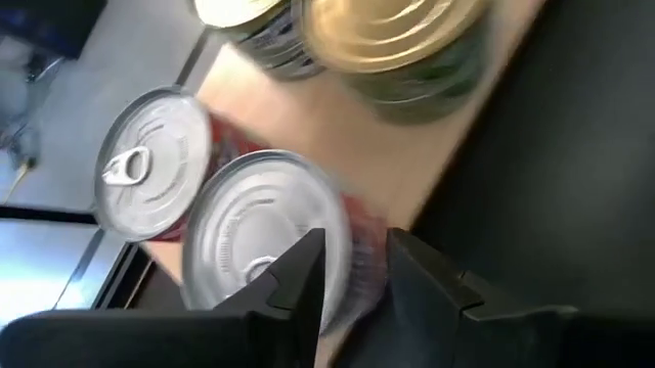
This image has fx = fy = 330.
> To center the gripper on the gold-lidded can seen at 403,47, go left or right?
Right
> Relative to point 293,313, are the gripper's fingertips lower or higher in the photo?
Higher
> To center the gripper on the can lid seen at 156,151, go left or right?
Left
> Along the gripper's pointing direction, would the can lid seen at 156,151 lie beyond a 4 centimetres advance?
Yep
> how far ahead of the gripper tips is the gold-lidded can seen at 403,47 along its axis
3.9 centimetres
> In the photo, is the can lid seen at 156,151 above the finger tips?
Yep
